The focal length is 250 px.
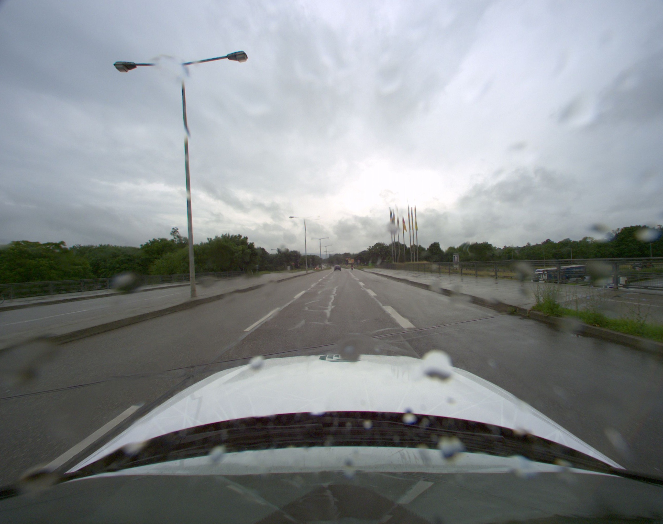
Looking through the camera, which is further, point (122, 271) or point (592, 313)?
point (122, 271)

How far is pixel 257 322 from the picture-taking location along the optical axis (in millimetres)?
6360

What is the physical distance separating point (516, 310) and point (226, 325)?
25.5 feet

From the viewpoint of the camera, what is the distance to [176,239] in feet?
210

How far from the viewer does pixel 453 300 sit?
905 centimetres

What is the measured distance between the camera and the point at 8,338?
4.63m

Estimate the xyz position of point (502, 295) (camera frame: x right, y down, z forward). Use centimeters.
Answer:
(582, 119, 869)

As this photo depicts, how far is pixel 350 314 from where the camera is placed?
7097mm

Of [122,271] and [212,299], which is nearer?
[212,299]

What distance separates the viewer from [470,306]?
25.8ft

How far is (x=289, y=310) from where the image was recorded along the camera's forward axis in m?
7.95

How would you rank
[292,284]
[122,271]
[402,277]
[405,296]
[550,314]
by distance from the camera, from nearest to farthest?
1. [550,314]
2. [405,296]
3. [292,284]
4. [402,277]
5. [122,271]

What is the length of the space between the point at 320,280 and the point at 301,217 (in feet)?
83.7

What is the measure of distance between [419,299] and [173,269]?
5827cm

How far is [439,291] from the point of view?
12373mm

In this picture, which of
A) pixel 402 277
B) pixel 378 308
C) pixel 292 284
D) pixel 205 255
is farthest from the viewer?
pixel 205 255

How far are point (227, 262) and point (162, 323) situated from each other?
1804 inches

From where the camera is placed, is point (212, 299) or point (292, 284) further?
point (292, 284)

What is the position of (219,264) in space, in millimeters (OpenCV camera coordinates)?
(-23167, 787, 49375)

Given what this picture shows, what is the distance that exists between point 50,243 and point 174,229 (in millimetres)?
23050

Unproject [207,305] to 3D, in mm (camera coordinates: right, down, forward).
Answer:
(-4867, 1667, 9355)

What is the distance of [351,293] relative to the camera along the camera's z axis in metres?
11.8

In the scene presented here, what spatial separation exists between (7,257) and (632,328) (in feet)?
270
